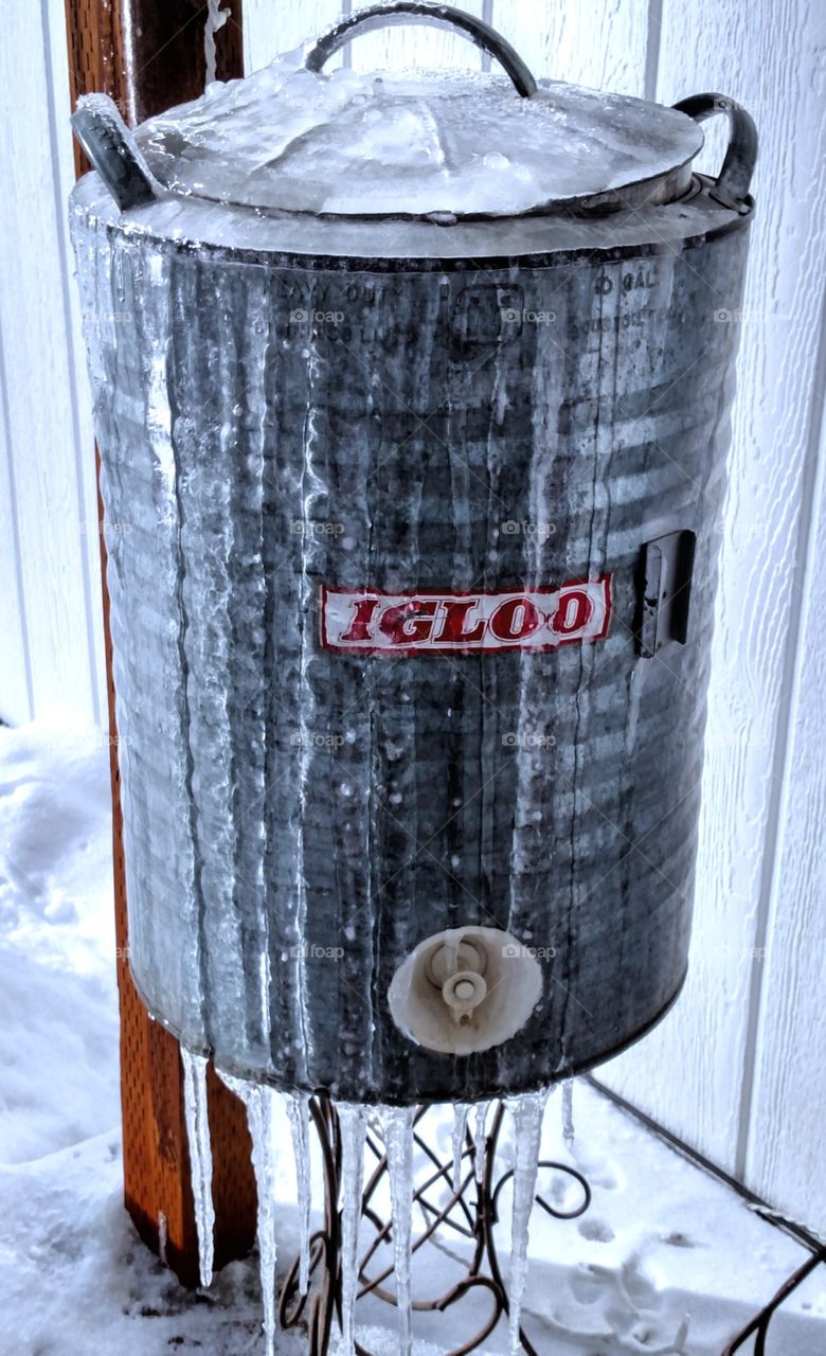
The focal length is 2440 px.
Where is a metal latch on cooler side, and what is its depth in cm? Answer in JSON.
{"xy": [665, 591], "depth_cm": 143.1}
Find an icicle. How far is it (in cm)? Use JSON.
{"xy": [199, 1157], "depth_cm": 170.2}
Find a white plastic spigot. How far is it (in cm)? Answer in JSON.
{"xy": [465, 991], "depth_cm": 143.1}
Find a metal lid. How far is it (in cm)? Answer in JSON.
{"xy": [414, 145], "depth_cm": 137.0}
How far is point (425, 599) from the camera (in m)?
1.359
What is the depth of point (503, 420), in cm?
133.5
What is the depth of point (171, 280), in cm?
135.2
